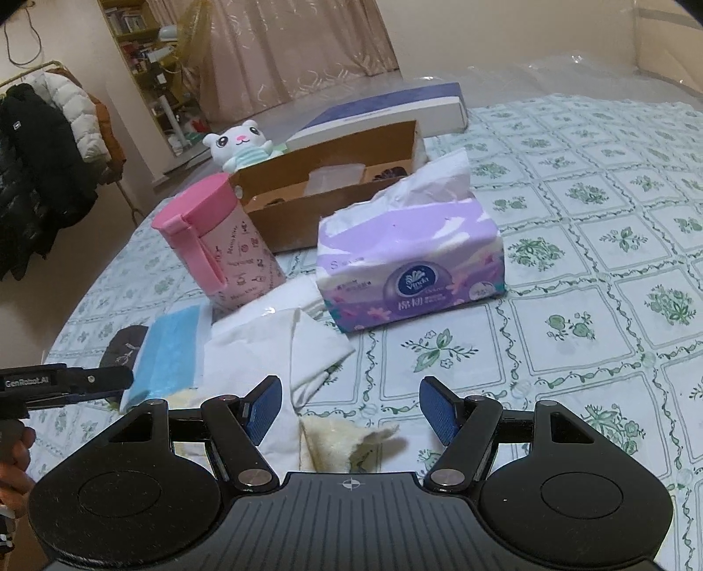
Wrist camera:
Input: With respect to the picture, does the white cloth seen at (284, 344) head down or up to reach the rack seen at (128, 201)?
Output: up
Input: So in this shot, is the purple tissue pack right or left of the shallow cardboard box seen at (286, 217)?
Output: right
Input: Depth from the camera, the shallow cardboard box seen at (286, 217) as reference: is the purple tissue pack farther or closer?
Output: closer
